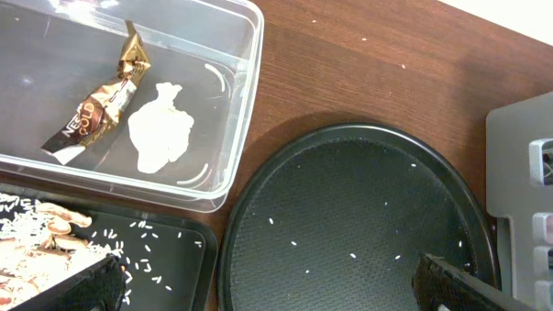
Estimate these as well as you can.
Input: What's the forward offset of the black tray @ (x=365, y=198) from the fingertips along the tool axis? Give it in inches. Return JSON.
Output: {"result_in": 9.9}
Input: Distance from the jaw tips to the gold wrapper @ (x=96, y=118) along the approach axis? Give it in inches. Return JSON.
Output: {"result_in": 8.3}
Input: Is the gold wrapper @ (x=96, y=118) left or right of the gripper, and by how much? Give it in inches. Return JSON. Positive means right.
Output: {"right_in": -6.8}
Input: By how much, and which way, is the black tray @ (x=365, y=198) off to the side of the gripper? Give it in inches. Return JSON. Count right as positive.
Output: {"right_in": 4.7}
